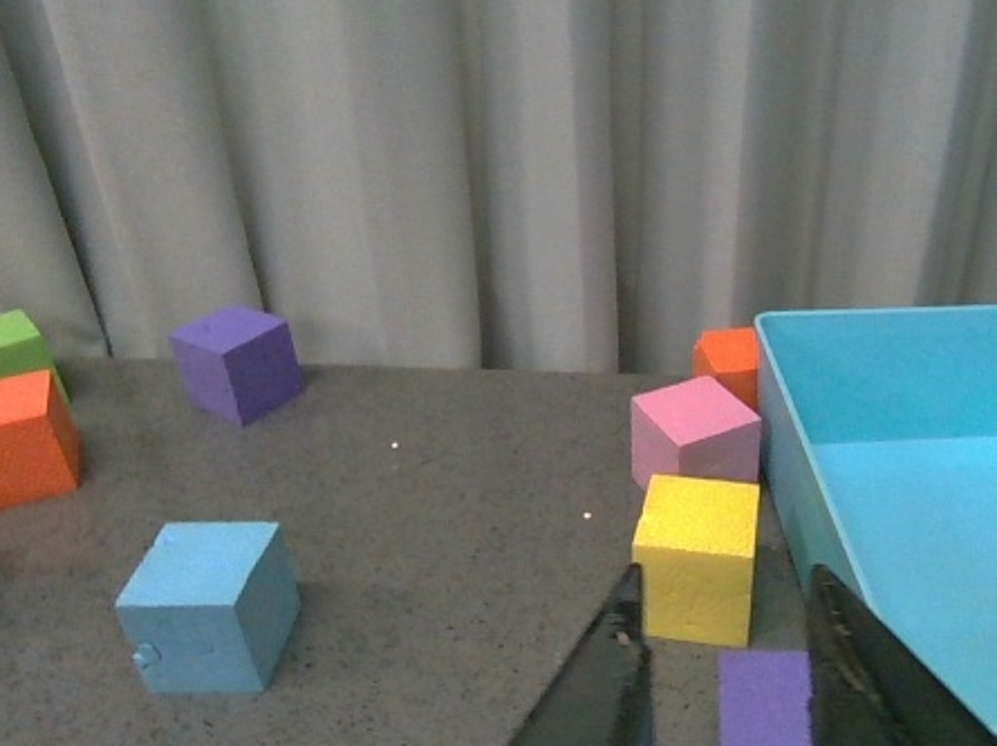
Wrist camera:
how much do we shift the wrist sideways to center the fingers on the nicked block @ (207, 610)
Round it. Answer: Approximately 8 inches to the left.
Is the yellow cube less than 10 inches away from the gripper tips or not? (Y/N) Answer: N
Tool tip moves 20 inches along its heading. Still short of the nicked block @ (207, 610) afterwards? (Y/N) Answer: N
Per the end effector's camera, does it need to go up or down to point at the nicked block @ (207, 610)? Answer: Down, in the camera frame.
